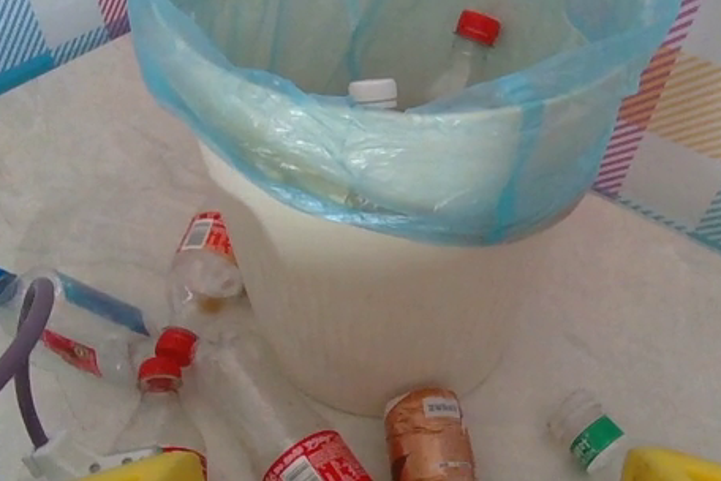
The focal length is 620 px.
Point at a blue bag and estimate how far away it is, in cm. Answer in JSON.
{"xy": [378, 152], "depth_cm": 25.3}
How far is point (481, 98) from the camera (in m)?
0.254
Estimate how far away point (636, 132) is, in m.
0.624
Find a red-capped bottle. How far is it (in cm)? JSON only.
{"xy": [476, 26], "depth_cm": 43.8}
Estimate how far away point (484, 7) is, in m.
0.445
